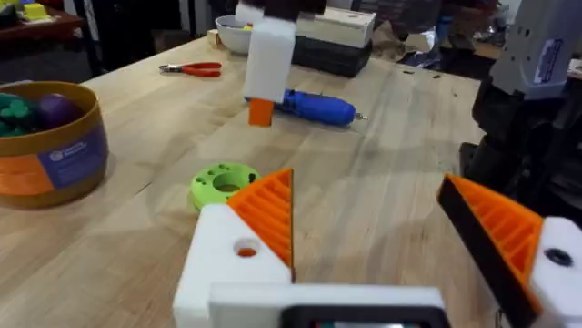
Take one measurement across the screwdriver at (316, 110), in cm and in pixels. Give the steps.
True size ≈ 4.6 cm
Edges: (314, 120), (320, 94)
Apparent size = √((320 - 314)² + (120 - 94)²) = 27 px
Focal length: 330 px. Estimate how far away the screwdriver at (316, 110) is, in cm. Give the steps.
Depth = focal length · true size / apparent size = 330 · 4.6 / 27 = 56.2 cm
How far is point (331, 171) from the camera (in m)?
0.481
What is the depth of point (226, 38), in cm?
82.0
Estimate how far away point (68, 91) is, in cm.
41.4
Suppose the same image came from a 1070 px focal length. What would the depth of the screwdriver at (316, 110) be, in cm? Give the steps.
Depth = focal length · true size / apparent size = 1070 · 4.6 / 27 = 182.3 cm
